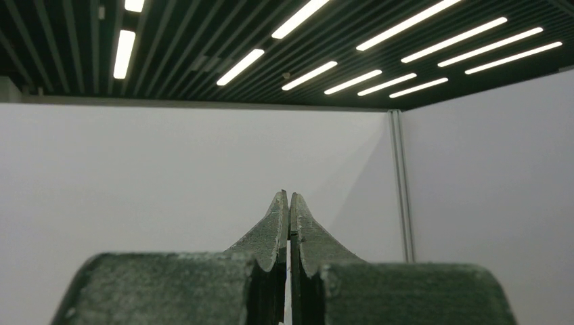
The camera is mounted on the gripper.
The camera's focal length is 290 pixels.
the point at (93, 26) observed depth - 2.817 m
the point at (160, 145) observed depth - 0.635 m
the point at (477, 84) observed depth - 3.832 m
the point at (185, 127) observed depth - 0.667 m
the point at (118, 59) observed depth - 3.307 m
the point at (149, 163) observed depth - 0.620 m
